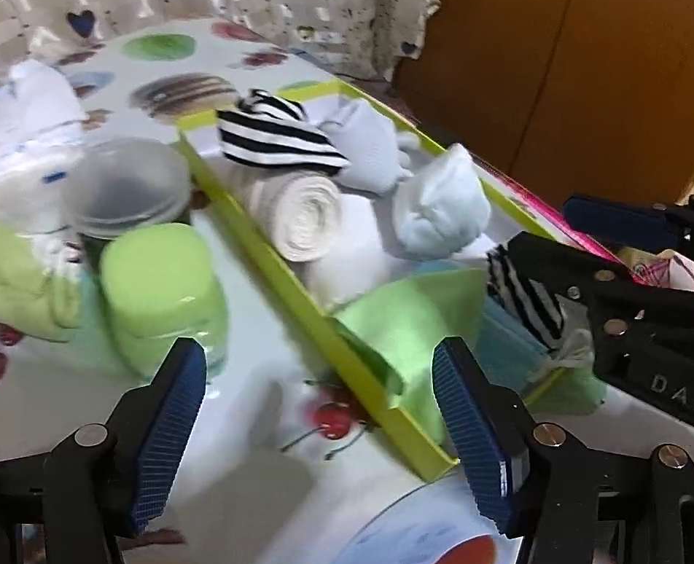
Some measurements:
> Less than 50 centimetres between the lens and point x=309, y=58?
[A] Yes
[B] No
[B] No
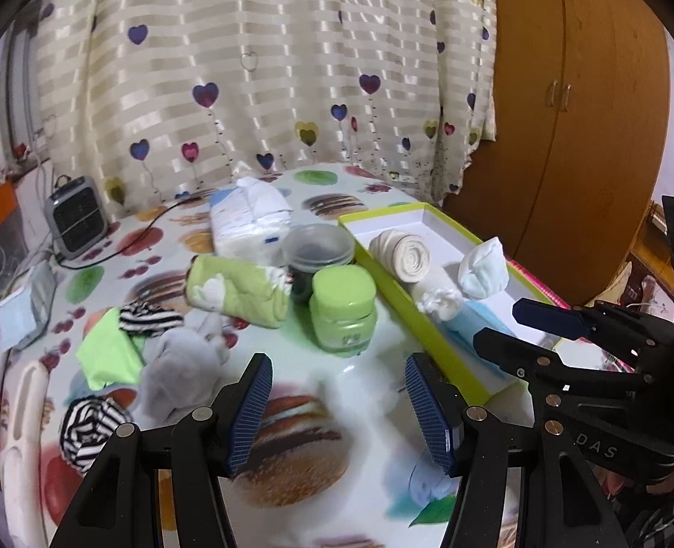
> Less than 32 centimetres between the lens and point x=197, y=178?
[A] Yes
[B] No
[B] No
